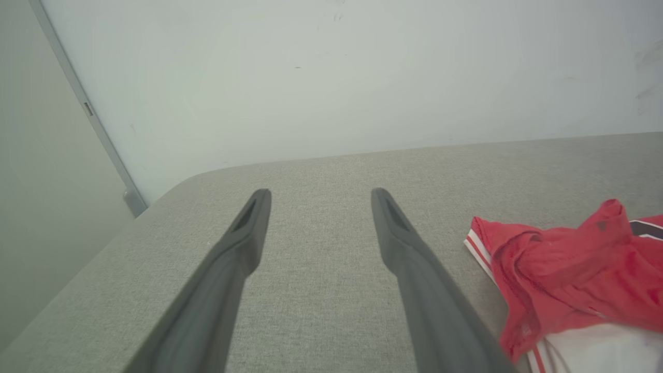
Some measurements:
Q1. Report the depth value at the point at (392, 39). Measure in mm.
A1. 577 mm

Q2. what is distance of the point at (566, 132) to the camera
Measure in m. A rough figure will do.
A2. 0.65 m

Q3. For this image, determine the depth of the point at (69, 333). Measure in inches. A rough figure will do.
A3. 9 in

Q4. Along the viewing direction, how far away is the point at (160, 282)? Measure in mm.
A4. 278 mm

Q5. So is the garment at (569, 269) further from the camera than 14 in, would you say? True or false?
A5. false

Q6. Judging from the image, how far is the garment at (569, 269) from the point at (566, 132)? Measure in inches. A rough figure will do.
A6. 27 in

